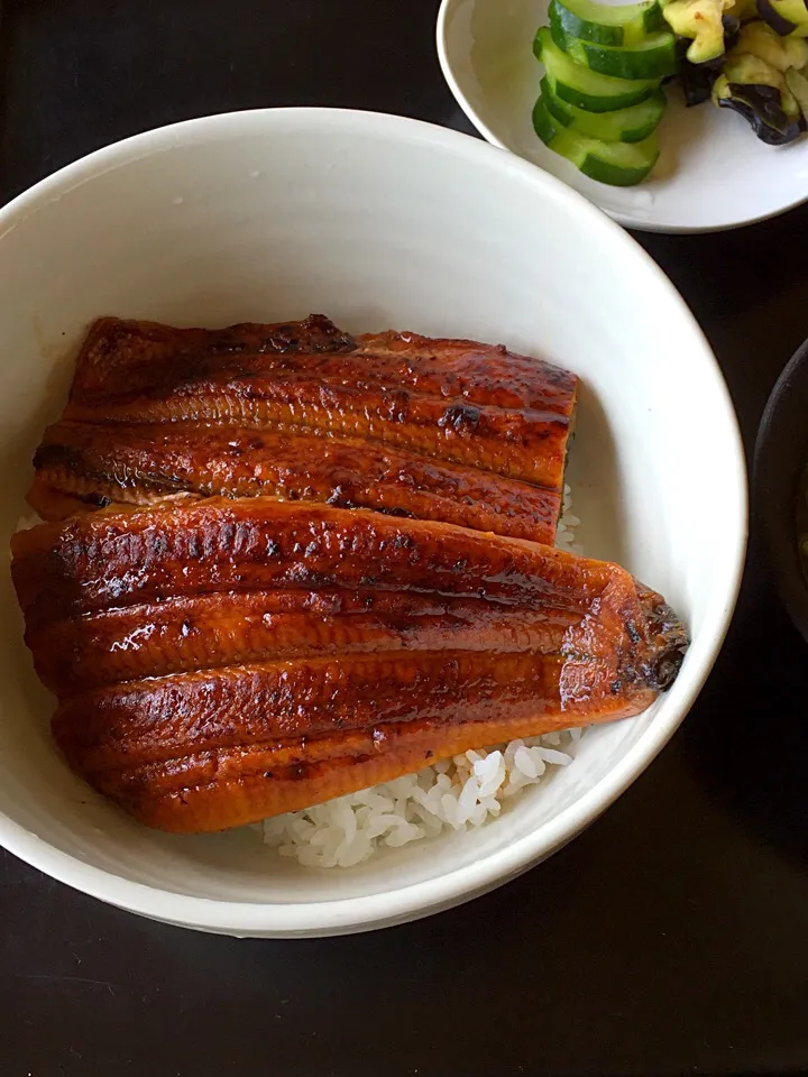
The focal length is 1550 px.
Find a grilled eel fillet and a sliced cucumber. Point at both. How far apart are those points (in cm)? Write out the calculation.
Grilled eel fillet: at (315, 649), depth ~ 31.6 cm
Sliced cucumber: at (587, 81), depth ~ 40.4 cm
Offset across the image ~ 15.6 cm
Depth offset = 40.4 - 31.6 = 8.8 cm
Straight-line distance = sqrt(offset across the image**2 + depth offset**2) = sqrt(15.6**2 + 8.8**2) = 17.9 cm
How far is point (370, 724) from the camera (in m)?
0.316
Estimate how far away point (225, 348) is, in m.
0.365
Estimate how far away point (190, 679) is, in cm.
31.6
